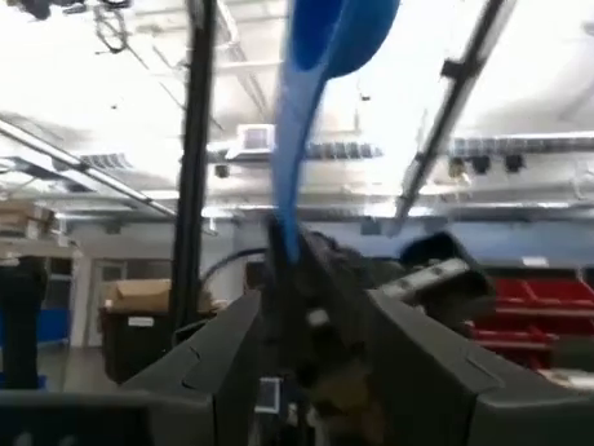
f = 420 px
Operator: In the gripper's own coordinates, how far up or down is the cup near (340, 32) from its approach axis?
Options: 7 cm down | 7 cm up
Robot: 7 cm up
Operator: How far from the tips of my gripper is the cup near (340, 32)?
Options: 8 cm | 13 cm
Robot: 8 cm
